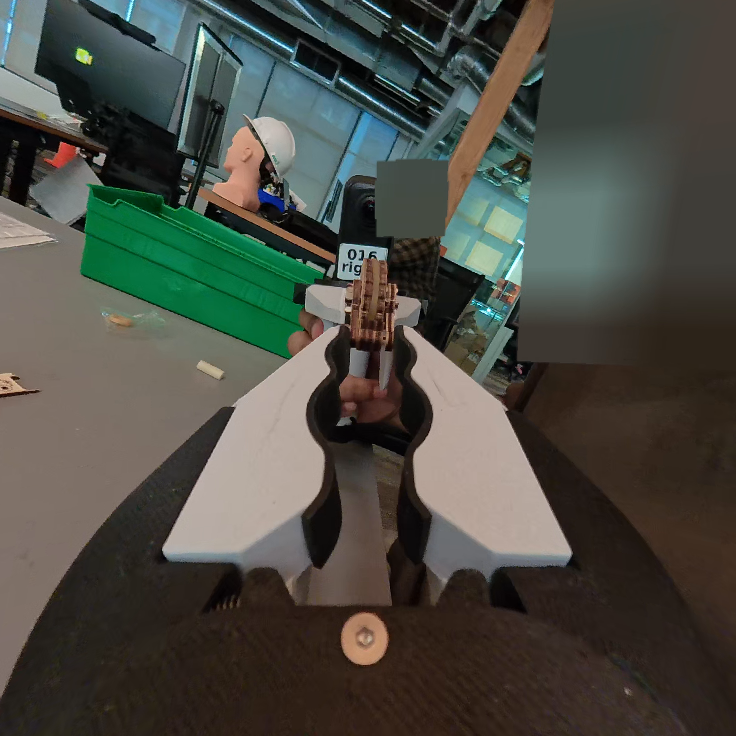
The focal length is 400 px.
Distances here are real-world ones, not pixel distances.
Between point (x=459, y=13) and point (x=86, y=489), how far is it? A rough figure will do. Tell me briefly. 437 cm
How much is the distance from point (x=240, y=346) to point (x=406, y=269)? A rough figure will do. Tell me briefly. About 95 cm.
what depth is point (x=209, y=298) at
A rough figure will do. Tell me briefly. The depth is 49 cm.
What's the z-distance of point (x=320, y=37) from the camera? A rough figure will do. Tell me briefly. 456 cm or so.
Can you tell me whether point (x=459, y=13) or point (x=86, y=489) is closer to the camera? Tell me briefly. Point (x=86, y=489) is in front.
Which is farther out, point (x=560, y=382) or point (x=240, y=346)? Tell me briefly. Point (x=240, y=346) is the more distant one.
